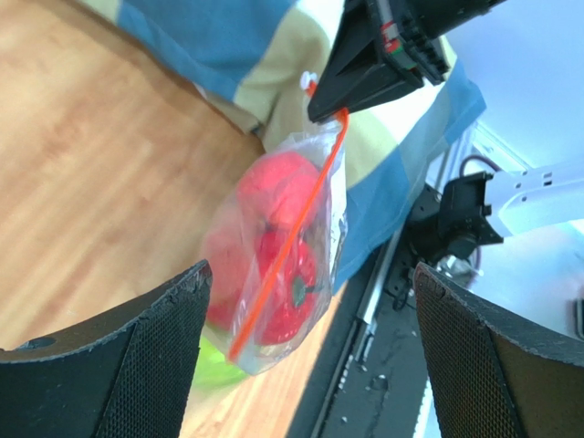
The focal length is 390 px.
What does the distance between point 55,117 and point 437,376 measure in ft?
1.503

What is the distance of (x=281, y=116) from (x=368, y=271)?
0.234 m

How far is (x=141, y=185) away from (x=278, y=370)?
0.255 metres

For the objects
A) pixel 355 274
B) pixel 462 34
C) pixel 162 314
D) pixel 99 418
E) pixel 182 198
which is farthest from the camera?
pixel 462 34

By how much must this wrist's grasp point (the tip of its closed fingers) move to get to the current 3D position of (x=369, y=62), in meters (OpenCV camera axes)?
(0.046, -0.129, 0.123)

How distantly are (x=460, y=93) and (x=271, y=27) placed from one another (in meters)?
0.325

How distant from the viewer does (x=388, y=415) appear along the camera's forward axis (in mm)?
462

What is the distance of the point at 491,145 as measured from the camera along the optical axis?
724mm

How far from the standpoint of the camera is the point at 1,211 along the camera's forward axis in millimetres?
384

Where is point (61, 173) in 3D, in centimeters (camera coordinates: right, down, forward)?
(-23.5, -4.6, 41.5)

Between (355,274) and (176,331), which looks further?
(355,274)

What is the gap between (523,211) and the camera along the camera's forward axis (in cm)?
40.1

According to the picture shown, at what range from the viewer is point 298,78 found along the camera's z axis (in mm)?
437

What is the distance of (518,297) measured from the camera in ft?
2.027

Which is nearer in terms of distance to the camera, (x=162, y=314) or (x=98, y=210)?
(x=162, y=314)

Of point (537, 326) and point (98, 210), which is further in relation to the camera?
point (98, 210)

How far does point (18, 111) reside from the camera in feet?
1.374

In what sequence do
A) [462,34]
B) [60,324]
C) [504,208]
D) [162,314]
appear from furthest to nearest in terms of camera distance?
[462,34] > [504,208] > [60,324] > [162,314]

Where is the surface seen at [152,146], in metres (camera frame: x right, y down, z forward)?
(-0.160, -0.083, 0.463)

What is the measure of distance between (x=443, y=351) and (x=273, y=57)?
1.247ft

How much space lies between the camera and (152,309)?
0.100m

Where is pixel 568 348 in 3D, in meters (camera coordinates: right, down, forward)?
(0.054, 0.025, 0.073)

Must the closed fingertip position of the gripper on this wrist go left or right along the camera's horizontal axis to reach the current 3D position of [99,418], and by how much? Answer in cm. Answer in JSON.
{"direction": "left", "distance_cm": 4.4}

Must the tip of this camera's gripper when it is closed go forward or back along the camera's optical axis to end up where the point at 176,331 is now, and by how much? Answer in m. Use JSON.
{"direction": "back", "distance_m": 0.033}

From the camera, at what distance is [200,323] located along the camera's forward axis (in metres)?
0.139

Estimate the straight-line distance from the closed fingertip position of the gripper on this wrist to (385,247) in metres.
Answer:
0.414

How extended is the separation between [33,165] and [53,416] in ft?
1.373
